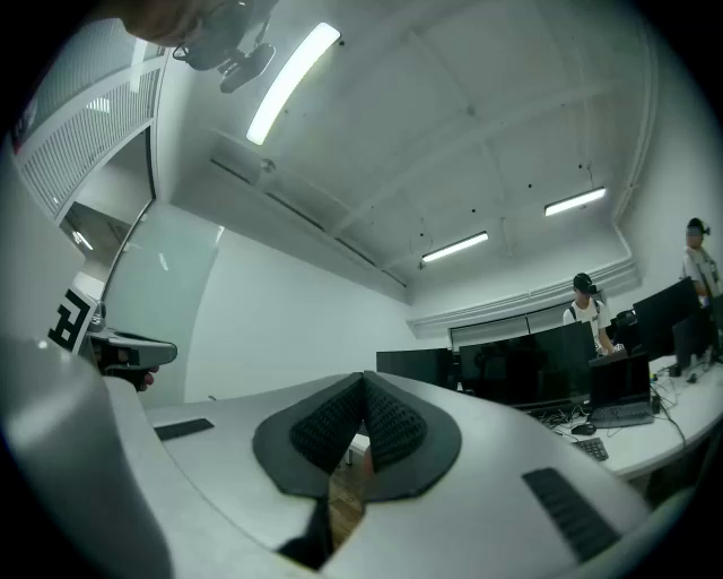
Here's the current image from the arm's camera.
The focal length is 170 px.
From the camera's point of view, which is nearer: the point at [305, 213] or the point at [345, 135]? The point at [345, 135].
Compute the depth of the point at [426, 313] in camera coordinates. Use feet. Approximately 14.0 feet.
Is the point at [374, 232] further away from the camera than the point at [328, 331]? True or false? True.
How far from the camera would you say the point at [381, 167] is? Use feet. Approximately 7.0 feet.
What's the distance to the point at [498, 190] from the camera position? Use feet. Approximately 6.9 feet.
